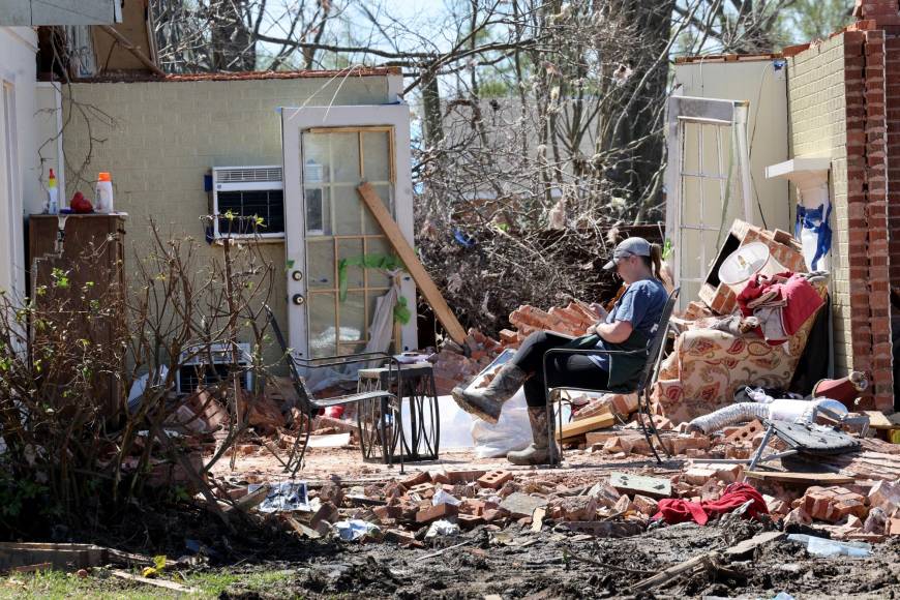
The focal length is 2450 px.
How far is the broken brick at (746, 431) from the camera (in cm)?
1707.8
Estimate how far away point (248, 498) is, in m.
12.41
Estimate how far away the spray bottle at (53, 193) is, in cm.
1884.4
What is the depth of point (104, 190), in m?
18.42
